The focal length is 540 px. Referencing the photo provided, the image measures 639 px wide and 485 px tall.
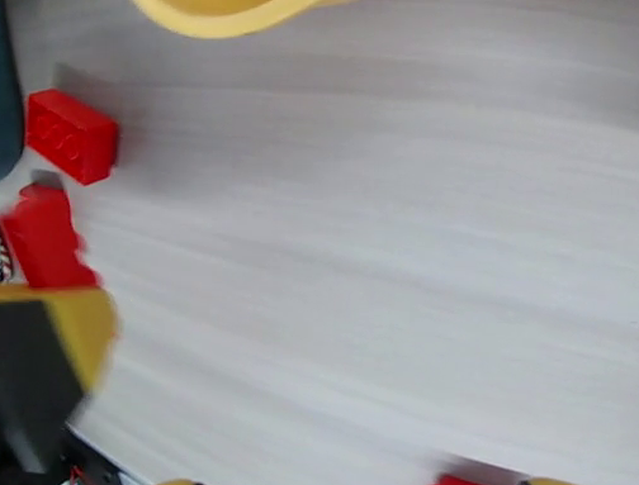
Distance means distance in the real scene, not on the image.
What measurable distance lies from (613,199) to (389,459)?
0.517 feet

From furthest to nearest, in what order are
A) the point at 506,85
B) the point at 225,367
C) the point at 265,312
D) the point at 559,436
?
the point at 225,367 > the point at 265,312 > the point at 559,436 > the point at 506,85

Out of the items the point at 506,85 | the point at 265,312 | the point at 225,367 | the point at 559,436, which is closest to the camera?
the point at 506,85

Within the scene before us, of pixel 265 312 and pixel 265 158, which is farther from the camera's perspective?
pixel 265 312

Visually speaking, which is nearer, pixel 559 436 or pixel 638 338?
pixel 638 338

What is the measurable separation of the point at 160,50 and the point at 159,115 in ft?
0.102

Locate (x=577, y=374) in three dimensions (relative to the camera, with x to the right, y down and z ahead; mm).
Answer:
(93, 48, 174)

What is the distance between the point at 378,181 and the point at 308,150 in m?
0.030

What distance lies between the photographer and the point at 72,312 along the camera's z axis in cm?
16.3

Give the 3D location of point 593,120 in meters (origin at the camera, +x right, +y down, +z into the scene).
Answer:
(0.083, -0.038, 0.144)

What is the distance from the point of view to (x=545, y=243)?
6.52 inches

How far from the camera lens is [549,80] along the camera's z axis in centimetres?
14.7

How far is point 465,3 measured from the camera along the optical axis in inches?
5.96

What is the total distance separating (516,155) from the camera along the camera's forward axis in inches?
6.33

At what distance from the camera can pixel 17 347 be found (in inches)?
5.65

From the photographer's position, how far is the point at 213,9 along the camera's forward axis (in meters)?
0.132

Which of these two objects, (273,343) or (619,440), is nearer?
(619,440)

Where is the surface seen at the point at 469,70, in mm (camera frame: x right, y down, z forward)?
(47, -55, 159)

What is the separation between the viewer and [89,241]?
11.84 inches

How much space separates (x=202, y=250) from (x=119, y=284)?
0.082 meters

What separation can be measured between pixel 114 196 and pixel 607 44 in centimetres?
24.4

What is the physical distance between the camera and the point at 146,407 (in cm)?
33.4

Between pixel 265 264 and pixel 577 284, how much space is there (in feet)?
0.423
